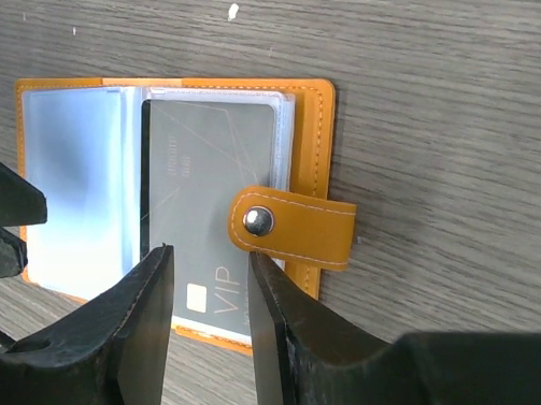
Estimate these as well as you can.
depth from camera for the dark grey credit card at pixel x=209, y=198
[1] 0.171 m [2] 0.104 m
1
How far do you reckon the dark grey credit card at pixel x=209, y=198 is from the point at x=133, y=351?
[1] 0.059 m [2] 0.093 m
2
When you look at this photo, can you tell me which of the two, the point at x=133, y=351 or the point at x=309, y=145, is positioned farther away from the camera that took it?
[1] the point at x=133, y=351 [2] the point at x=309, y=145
2
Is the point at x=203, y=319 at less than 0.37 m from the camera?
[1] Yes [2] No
1
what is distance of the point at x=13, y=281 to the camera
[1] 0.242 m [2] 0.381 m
1
